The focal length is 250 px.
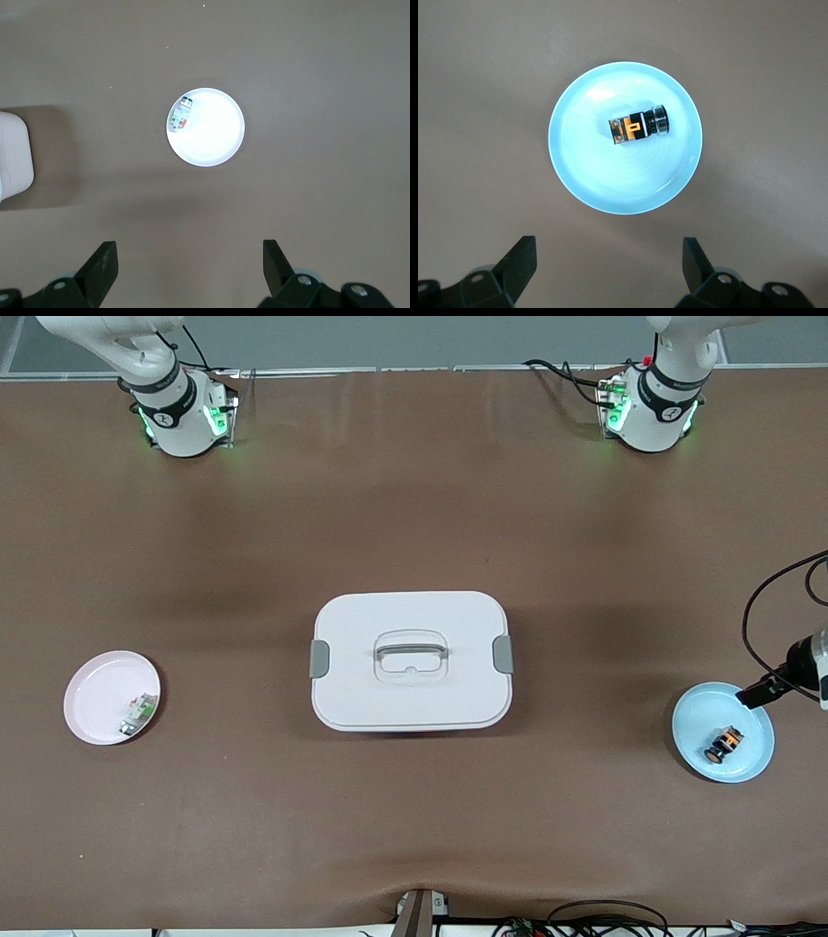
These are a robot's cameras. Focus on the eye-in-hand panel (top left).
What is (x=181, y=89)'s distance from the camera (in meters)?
0.594

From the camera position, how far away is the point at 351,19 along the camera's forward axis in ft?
1.863

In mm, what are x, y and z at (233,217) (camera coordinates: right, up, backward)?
(69, -155, -618)

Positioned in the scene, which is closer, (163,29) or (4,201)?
(163,29)

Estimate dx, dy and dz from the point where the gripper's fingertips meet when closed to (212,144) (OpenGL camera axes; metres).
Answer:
(0.025, 0.085, -0.437)

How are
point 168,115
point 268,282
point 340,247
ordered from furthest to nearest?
point 340,247 > point 168,115 > point 268,282

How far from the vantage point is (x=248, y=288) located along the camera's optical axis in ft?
2.081

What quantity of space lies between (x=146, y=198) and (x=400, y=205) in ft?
2.055

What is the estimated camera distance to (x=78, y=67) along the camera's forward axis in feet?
1.958

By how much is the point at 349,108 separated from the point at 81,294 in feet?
2.117

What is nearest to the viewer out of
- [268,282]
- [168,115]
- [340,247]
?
[268,282]

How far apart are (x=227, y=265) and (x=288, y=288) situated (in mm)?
575

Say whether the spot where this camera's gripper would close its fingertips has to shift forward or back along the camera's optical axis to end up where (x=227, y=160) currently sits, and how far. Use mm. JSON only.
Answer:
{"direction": "forward", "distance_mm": 443}

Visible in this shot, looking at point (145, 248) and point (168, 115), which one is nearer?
point (168, 115)

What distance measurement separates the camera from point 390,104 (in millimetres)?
582

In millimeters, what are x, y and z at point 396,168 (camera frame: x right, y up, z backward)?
(461, -31, -595)

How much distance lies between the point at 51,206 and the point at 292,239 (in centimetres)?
61.8

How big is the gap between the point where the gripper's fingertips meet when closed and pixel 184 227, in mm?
479

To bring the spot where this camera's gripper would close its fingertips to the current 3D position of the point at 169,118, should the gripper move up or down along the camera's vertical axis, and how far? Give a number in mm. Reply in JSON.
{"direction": "up", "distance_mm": 144}

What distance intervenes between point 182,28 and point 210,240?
0.521 m

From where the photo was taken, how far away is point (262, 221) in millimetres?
617

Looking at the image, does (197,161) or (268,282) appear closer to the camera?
(268,282)

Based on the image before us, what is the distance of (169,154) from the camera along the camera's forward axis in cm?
60.9

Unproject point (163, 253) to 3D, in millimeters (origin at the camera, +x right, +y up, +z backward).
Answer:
(-110, -251, -632)

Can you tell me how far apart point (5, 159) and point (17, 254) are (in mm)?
290

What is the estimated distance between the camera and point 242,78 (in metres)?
0.587

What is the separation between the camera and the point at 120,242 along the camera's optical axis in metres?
0.633
